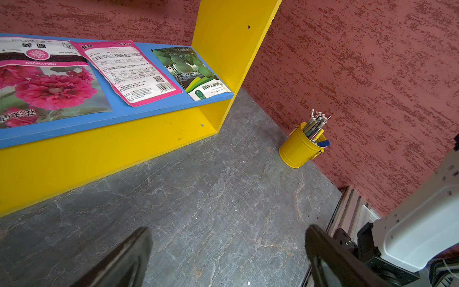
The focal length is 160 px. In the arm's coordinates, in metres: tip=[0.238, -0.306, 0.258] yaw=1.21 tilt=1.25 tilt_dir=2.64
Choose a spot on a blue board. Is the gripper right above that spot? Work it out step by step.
Blue board: at (37, 132)
Where the gripper would land: (170, 278)
Gap right in the picture ≈ -0.191 m
Gap up in the picture ≈ 0.105 m
Picture right, in the arm's axes = (cos(yaw), sin(yaw)) = (cos(1.21), sin(1.21)) = (0.353, 0.936)
Picture up, in the arm's axes = (-sin(yaw), cos(yaw)) = (-0.936, 0.353)
Move = gap right × picture right + gap up × picture up = -0.191 × (0.353, 0.936) + 0.105 × (-0.936, 0.353) = (-0.166, -0.142) m
New position = tip + move = (0.238, -0.306) + (-0.166, -0.142) = (0.072, -0.448) m
Distance to move = √((-0.166)² + (-0.142)²) = 0.218 m
Lined up (within 0.02 m)? 0.218 ≥ 0.02, so no
